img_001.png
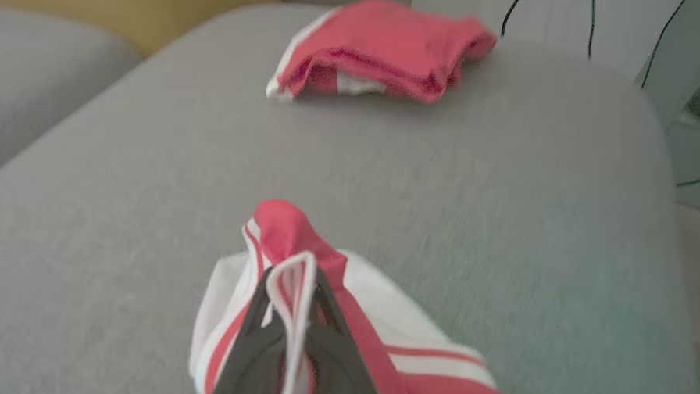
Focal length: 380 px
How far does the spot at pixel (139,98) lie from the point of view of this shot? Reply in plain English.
The distance between the camera and the spot at pixel (139,98) comes out to 0.317m.
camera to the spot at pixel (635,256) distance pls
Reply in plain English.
The camera sees the spot at pixel (635,256) at a depth of 0.253m.
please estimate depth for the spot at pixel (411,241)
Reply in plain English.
The spot at pixel (411,241) sits 0.227m from the camera.
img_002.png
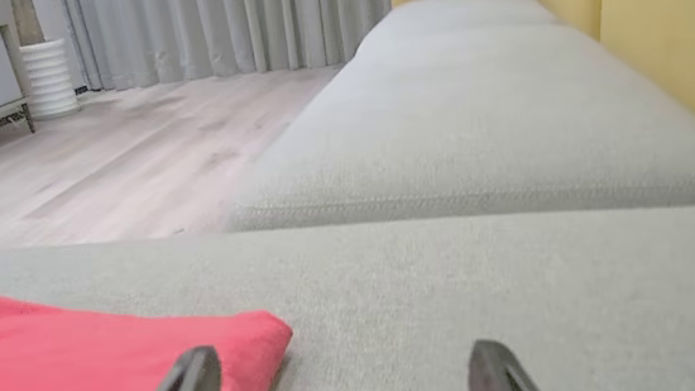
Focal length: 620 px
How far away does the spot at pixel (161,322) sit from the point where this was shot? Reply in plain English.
The camera sees the spot at pixel (161,322) at a depth of 0.289m.
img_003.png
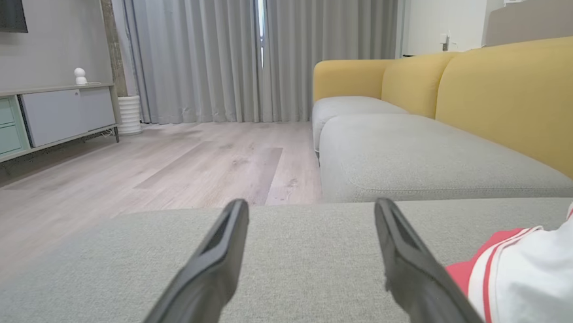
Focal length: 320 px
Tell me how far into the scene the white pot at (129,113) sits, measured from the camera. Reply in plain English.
From the lens, the white pot at (129,113) is about 3.193m away.
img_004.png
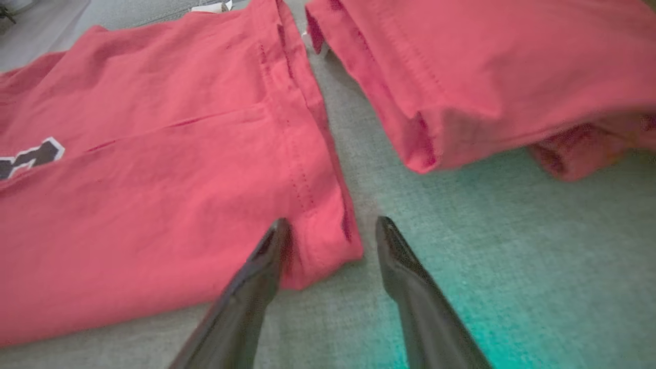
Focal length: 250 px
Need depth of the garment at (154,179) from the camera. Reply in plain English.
The garment at (154,179) sits 0.116m from the camera.
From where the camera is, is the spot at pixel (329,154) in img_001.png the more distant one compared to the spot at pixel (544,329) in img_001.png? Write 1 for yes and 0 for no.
1
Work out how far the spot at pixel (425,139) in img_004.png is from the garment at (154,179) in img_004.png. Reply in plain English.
The estimated distance from the garment at (154,179) in img_004.png to the spot at pixel (425,139) in img_004.png is 0.118m.
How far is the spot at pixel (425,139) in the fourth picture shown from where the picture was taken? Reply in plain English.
The range from the camera to the spot at pixel (425,139) in the fourth picture shown is 0.081m.
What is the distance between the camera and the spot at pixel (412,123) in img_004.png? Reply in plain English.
The spot at pixel (412,123) in img_004.png appears at a camera distance of 0.080m.
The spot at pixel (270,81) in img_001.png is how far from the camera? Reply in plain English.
The distance from the camera to the spot at pixel (270,81) in img_001.png is 0.311m.
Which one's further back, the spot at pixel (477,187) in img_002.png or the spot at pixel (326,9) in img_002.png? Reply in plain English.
Out of the spot at pixel (477,187) in img_002.png and the spot at pixel (326,9) in img_002.png, the one further from the camera is the spot at pixel (326,9) in img_002.png.
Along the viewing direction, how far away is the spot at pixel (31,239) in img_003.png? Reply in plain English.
Looking through the camera, the spot at pixel (31,239) in img_003.png is about 1.227m away.
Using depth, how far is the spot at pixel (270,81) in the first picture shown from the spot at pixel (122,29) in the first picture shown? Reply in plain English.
A straight line from the spot at pixel (270,81) in the first picture shown to the spot at pixel (122,29) in the first picture shown would be 0.394m long.
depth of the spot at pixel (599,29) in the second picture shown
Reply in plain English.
The distance between the camera and the spot at pixel (599,29) in the second picture shown comes out to 1.559m.
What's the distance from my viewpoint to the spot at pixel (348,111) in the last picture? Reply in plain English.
The estimated depth of the spot at pixel (348,111) in the last picture from the camera is 0.130m.
